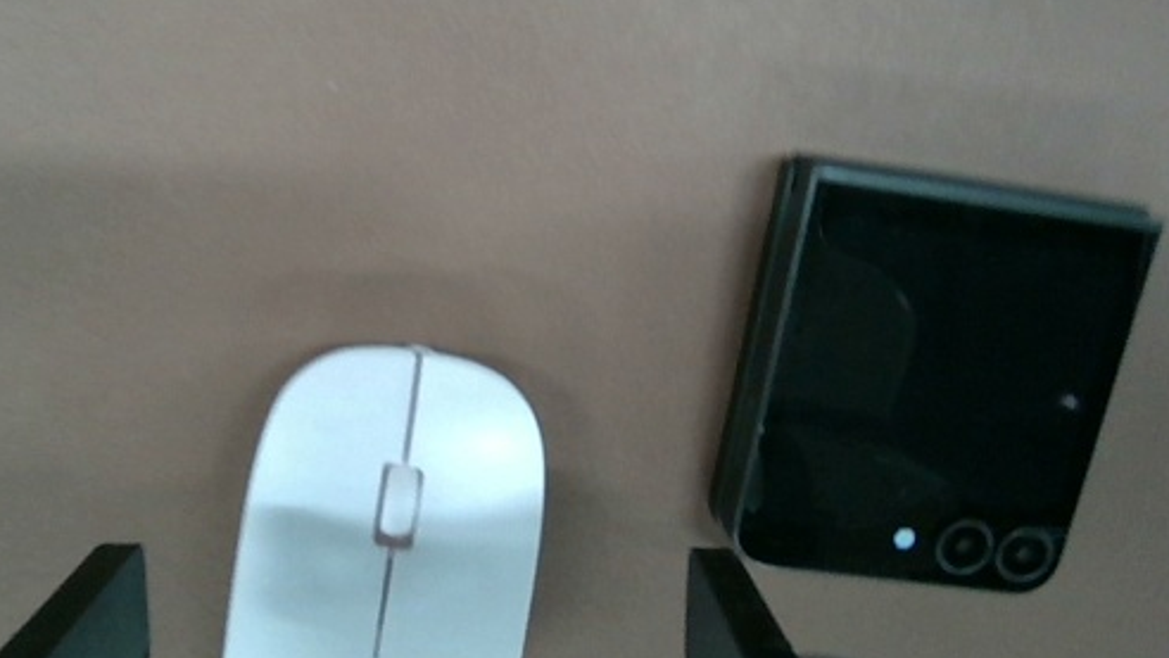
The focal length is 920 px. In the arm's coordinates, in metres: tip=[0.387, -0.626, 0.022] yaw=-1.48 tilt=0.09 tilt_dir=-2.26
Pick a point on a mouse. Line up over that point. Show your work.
Mouse: pixel (390, 514)
Going straight down, the gripper lands at: (417, 592)
Gap right in the image: about -0.005 m
Gap up in the image: about 0.014 m
Image right, in the arm's axes = (cos(yaw), sin(yaw)) = (cos(-1.48), sin(-1.48)) = (0.091, -0.996)
Image up, in the arm's axes = (-sin(yaw), cos(yaw)) = (0.996, 0.091)
Move = gap right * image right + gap up * image up = -0.005 * (0.091, -0.996) + 0.014 * (0.996, 0.091) = (0.013, 0.006) m
Target = tip + move = (0.387, -0.626) + (0.013, 0.006) = (0.400, -0.620) m
Distance to move = sqrt(0.013^2 + 0.006^2) = 0.014 m
Already lined up (within 0.02 m)? 0.014 < 0.02, so yes
